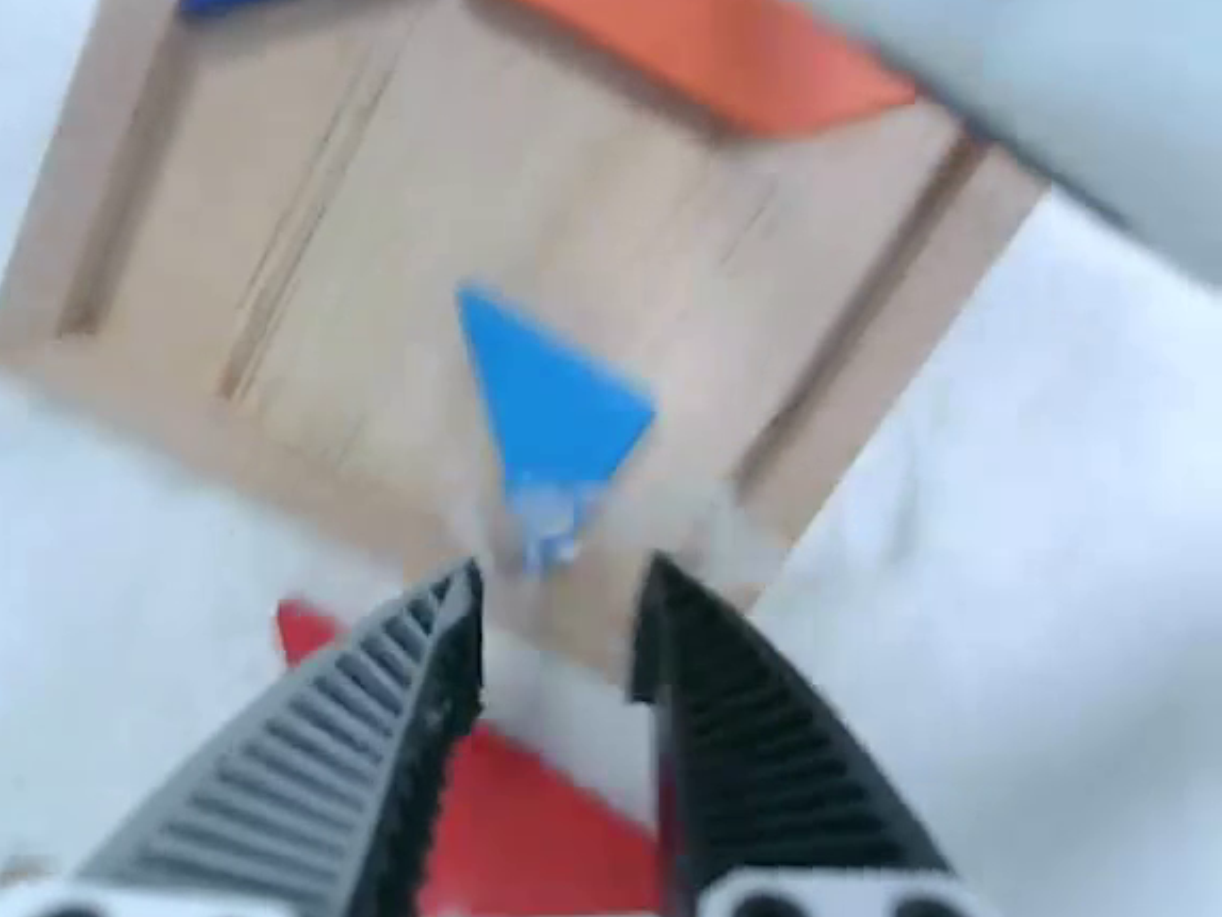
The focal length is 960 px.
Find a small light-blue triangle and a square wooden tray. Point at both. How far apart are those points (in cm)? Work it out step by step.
Small light-blue triangle: at (551, 401), depth ≈ 15.0 cm
Square wooden tray: at (82, 254), depth ≈ 15.0 cm
Gap in the image plane ≈ 7.6 cm
Depth gap = 15.0 − 15.0 = 0.0 cm
Total distance = √(gap in the image plane² + depth gap²) = √(7.6² + 0.0²) = 7.6 cm
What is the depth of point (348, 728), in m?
0.10
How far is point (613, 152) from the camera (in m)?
0.14
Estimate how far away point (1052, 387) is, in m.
0.14
